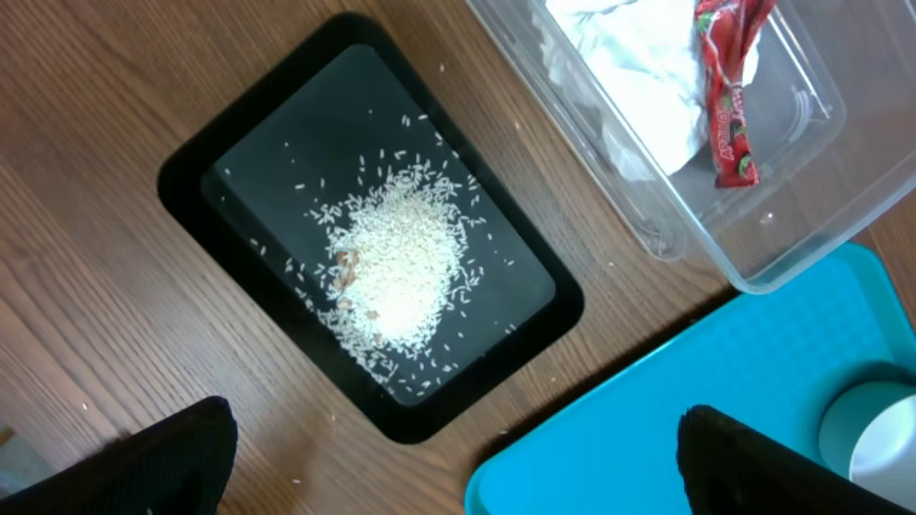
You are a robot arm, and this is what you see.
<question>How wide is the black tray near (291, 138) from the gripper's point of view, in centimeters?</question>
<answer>Around 20.8 cm</answer>
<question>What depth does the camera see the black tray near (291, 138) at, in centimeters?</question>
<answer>Around 34.3 cm</answer>
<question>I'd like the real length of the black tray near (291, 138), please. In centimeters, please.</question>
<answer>Around 29.5 cm</answer>
